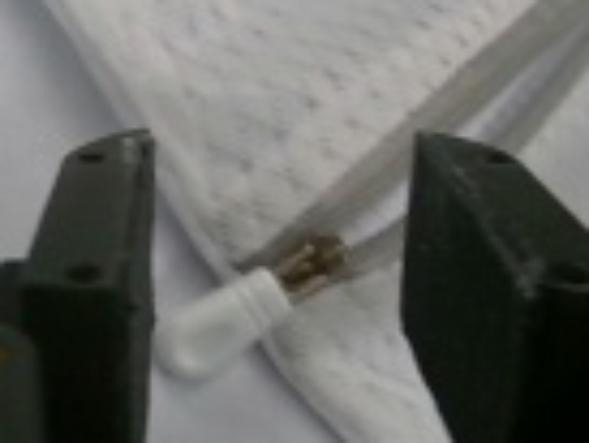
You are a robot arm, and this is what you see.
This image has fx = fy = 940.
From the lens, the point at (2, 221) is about 5.0 inches away.
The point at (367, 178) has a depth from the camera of 6.8 inches.
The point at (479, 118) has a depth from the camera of 7.7 inches.
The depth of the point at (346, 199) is 6.6 inches.
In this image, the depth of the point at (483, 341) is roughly 3.5 inches.
